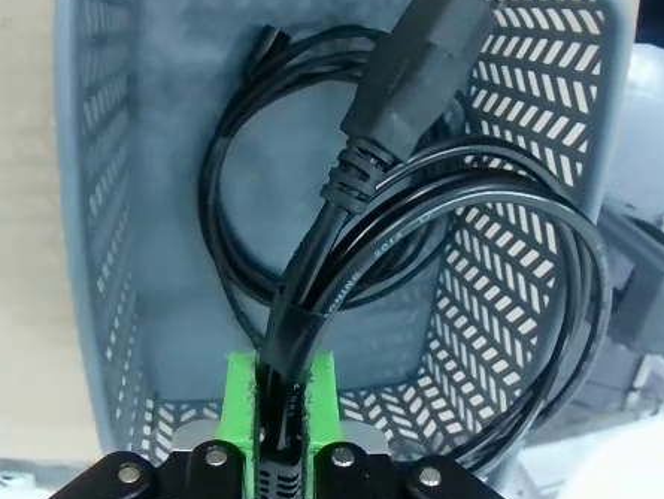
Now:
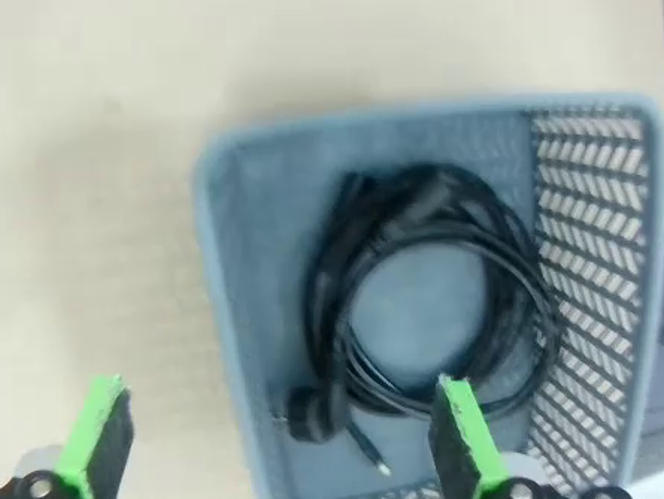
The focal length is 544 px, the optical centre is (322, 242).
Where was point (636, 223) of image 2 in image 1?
[580, 127]
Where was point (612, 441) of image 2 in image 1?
[516, 379]
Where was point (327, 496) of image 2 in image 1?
[191, 394]
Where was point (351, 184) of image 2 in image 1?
[264, 39]
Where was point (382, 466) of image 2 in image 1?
hidden
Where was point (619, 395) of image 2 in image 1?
[532, 325]
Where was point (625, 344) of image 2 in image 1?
[547, 266]
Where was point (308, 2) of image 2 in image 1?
out of view
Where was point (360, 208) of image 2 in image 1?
[267, 63]
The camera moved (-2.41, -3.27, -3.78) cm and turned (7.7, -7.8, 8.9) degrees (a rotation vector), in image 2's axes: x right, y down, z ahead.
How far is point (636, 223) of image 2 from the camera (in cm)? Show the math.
Same point in image 1: (580, 127)
Lens distortion: too large to triangulate
Depth by eye ≈ 25.4 cm
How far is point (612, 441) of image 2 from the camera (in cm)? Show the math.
Same point in image 1: (516, 379)
Lens distortion: too large to triangulate
Depth by eye ≈ 29.2 cm
